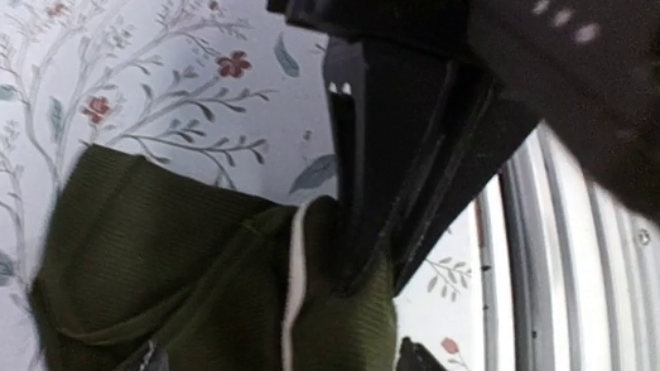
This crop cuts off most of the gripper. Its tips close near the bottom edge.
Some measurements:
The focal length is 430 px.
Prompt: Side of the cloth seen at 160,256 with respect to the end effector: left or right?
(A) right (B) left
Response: B

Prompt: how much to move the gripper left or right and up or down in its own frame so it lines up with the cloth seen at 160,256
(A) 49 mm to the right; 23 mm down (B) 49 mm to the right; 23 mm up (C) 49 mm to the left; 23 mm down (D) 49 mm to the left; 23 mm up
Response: C

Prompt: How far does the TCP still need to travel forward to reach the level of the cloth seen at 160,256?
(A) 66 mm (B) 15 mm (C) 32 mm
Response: A

